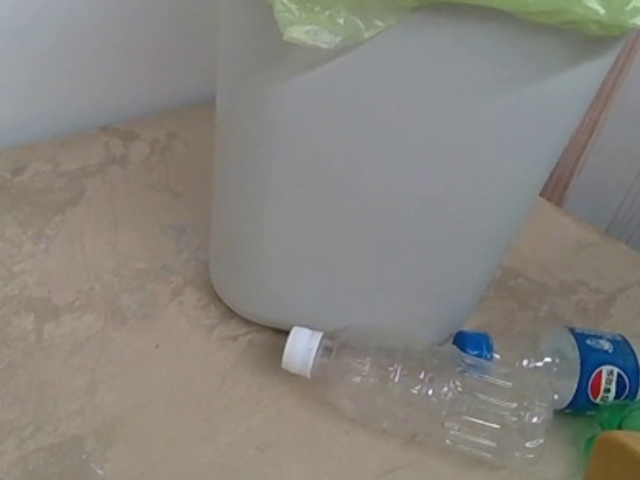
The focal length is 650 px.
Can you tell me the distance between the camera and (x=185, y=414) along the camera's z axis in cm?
40.3

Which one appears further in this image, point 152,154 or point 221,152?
point 152,154

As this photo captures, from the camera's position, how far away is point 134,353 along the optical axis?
0.432m

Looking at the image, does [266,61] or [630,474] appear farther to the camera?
[266,61]

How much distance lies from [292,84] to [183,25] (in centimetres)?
41.5

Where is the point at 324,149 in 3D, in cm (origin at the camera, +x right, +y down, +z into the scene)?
(0.2, -5.0, 35.6)

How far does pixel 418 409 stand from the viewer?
401mm

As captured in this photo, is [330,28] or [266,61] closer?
[330,28]

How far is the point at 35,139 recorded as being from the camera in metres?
0.644

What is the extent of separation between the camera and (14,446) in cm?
35.9

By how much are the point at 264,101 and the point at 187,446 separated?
0.209 m

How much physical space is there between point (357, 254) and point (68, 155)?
1.161 feet

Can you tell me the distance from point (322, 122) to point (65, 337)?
0.777ft

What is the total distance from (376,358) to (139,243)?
23.2cm

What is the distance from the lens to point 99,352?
16.82 inches

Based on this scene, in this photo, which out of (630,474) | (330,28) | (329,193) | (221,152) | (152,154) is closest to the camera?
(630,474)

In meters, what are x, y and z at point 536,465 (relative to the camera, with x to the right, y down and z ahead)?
(0.138, 0.145, 0.429)

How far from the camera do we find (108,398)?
39.9 centimetres

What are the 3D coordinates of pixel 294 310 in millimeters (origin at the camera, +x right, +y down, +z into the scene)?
(-18, 48, 444)

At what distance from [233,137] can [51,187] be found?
26.6 centimetres

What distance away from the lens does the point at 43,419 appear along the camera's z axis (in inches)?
14.86

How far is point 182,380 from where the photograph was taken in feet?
1.391

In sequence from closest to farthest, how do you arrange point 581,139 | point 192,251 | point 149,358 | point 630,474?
point 630,474
point 149,358
point 192,251
point 581,139
